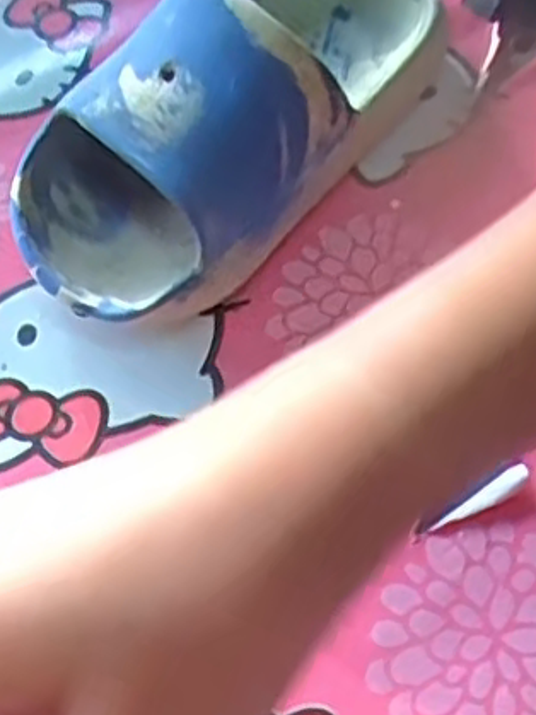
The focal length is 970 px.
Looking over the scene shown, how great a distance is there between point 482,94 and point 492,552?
0.575ft

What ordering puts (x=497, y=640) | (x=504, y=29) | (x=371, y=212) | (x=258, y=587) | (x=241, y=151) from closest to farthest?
(x=258, y=587) → (x=497, y=640) → (x=241, y=151) → (x=371, y=212) → (x=504, y=29)

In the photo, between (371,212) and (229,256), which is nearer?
(229,256)

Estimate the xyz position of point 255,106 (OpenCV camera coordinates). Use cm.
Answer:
(-0.4, -7.4, 29.3)

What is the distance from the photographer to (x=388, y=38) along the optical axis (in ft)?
1.178

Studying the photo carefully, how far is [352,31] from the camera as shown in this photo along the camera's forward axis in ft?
1.181

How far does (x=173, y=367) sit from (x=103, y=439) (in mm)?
32

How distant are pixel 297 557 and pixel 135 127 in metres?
0.179

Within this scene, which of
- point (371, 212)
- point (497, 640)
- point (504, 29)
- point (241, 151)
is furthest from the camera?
point (504, 29)

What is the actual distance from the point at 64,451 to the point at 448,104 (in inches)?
7.41

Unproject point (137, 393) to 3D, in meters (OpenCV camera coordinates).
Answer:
(-0.041, 0.011, 0.300)

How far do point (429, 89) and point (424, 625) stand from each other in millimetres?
197

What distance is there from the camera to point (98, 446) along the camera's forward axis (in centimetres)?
29.2

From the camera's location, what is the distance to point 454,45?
1.235 ft

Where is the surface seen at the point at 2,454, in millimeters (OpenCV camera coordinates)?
(-81, 30, 290)

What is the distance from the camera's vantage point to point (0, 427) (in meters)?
0.294

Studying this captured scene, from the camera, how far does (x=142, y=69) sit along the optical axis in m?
0.302

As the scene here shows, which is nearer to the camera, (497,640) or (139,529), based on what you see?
(139,529)

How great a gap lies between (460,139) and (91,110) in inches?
5.17

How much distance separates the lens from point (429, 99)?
363 millimetres

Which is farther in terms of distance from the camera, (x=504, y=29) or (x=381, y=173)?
(x=504, y=29)

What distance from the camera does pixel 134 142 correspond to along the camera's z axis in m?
0.295

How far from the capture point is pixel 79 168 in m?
0.327
